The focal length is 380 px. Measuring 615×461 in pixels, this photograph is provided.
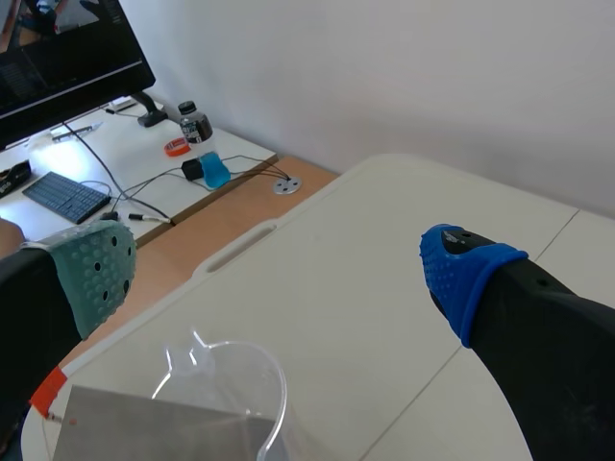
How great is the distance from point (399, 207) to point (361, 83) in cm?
35.6

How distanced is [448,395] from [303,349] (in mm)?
131

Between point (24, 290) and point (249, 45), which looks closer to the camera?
point (24, 290)

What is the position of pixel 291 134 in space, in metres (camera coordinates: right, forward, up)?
(-0.057, 1.006, 0.250)

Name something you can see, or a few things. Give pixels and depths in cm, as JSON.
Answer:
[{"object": "plate", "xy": [145, 423], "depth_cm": 23.9}]

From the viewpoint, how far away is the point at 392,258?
412 mm

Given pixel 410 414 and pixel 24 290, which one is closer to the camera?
pixel 24 290

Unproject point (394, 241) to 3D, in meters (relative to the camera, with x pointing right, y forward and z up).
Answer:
(0.093, 0.431, -0.015)

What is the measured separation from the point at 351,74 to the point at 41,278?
0.730 m

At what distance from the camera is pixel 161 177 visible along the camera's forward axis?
3.619ft

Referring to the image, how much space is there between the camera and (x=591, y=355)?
65 millimetres

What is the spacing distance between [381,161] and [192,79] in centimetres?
94.7

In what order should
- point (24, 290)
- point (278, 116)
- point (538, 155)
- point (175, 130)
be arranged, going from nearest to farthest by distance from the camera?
point (24, 290)
point (538, 155)
point (278, 116)
point (175, 130)

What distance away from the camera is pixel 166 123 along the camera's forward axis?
1.429 metres

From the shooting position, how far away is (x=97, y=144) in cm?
140.6

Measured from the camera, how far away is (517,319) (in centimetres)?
8.2

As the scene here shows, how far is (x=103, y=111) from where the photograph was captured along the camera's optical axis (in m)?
1.682

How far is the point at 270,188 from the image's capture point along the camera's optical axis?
0.961 meters
